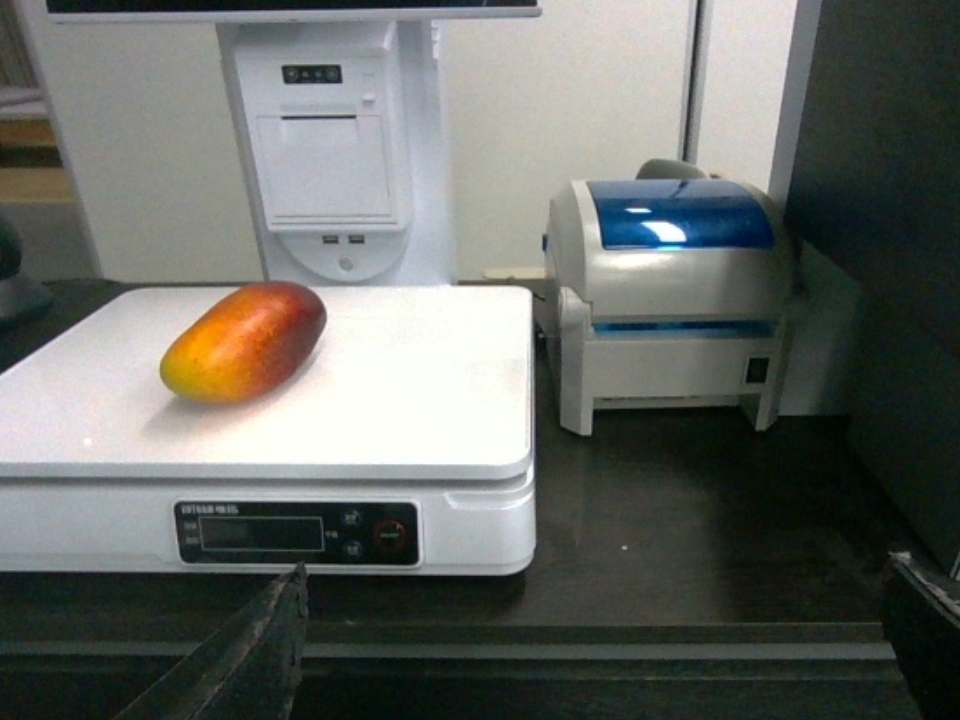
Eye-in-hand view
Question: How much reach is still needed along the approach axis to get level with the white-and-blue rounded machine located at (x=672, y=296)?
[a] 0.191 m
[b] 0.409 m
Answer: b

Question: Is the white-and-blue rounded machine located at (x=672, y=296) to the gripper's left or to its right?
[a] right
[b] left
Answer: a

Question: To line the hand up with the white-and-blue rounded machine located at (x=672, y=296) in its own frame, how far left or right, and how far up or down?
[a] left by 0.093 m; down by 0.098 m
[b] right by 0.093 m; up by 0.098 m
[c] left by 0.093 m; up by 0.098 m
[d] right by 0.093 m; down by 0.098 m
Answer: d

